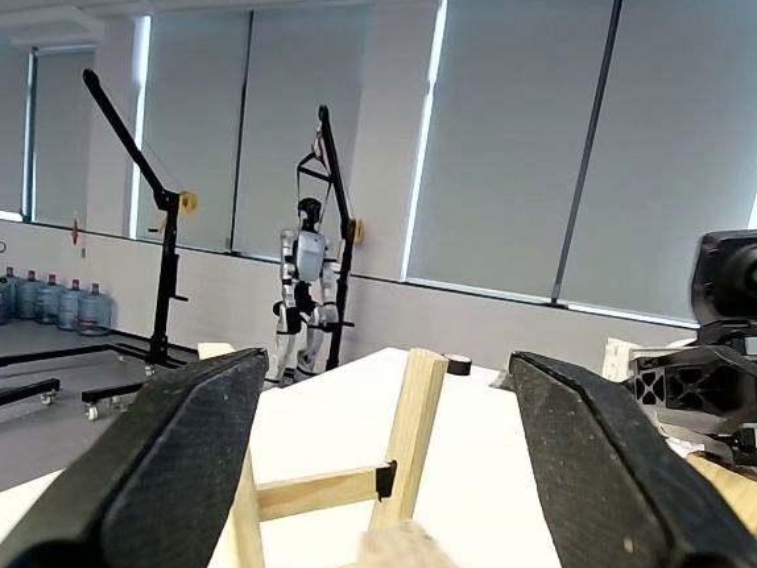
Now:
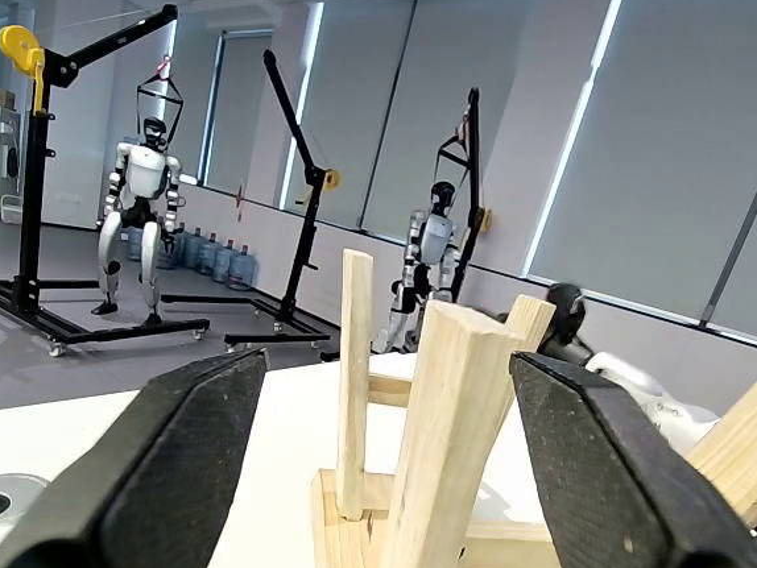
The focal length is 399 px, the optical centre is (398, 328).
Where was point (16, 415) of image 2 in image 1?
out of view
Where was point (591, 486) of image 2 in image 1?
on the gripper
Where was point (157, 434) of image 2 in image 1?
on the gripper
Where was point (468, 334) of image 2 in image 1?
moved
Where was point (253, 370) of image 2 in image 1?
on the gripper
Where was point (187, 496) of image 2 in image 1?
on the gripper
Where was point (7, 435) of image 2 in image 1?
out of view
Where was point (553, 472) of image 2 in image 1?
on the gripper
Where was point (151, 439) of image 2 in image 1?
on the gripper
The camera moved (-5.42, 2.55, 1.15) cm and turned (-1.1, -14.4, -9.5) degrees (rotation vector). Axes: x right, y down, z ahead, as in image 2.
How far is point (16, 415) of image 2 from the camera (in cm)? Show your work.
In image 1: out of view, so can't triangulate
Depth by eye ≈ 37.0 cm
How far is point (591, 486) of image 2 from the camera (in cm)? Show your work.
In image 1: it moves with the camera, so can't triangulate
Depth by eye ≈ 6.4 cm
